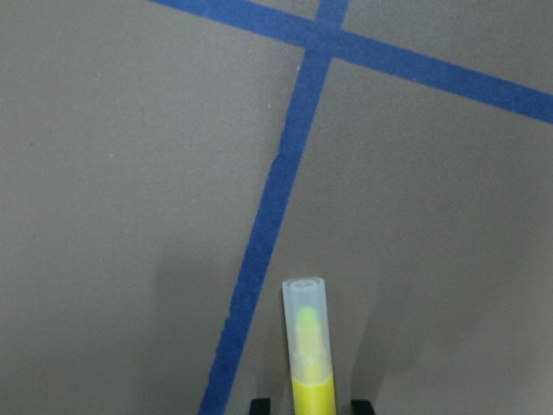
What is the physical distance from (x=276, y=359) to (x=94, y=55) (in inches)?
5.29

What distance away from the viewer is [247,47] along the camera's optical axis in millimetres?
146

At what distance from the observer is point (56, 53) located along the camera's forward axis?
0.479 feet

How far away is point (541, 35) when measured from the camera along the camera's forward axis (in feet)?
0.48

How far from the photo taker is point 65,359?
15.7 cm

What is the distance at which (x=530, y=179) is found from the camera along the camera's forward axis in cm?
15.2

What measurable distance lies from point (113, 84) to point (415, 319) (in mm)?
146

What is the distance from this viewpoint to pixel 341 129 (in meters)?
0.15

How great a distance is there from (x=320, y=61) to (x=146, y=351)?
13.0 centimetres

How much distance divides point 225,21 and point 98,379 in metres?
0.15

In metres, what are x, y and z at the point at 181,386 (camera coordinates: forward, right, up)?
(0.159, -0.038, -0.072)

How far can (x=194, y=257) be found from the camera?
0.15m

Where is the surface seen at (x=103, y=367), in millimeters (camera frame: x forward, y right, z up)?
(158, -69, -64)

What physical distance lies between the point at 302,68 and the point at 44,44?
9.5 cm

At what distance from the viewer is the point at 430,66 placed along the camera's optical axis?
0.484ft

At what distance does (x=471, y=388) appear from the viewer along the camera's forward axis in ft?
0.53

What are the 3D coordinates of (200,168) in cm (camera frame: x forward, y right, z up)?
(15.1, -2.9, 1.4)

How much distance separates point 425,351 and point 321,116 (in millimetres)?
101
